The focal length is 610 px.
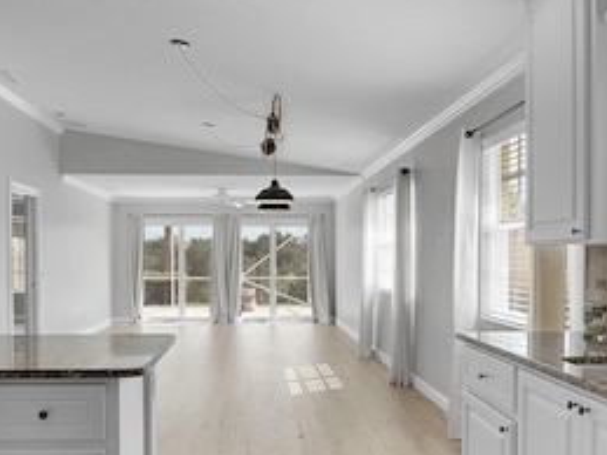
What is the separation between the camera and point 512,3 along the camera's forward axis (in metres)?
2.93

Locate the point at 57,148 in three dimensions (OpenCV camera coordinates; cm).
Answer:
(-310, -96, 747)

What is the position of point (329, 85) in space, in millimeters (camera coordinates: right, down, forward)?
(168, -1019, 4518)

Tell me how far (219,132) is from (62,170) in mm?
2339

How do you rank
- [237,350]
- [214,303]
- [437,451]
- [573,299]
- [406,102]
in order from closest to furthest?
[573,299], [437,451], [406,102], [237,350], [214,303]

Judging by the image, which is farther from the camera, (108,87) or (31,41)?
(108,87)

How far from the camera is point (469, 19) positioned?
314 cm

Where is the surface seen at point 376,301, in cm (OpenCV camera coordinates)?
(84, 91, 726)

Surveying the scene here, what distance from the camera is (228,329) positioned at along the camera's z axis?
9.92m

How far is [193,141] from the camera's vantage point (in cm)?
746

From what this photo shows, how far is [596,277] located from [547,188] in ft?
1.75

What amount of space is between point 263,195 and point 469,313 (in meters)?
2.09

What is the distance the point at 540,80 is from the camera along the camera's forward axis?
108 inches

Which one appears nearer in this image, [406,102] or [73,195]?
[406,102]

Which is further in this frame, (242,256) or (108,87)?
(242,256)

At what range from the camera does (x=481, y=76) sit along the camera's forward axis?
3985 mm

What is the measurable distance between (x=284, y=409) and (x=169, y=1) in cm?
315

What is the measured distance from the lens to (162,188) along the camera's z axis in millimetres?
9637

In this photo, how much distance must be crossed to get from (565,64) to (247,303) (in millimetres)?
9268

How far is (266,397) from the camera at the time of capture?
17.1ft

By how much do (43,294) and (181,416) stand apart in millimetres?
3222

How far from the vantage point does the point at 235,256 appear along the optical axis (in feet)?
36.6

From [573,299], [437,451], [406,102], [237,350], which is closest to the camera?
[573,299]
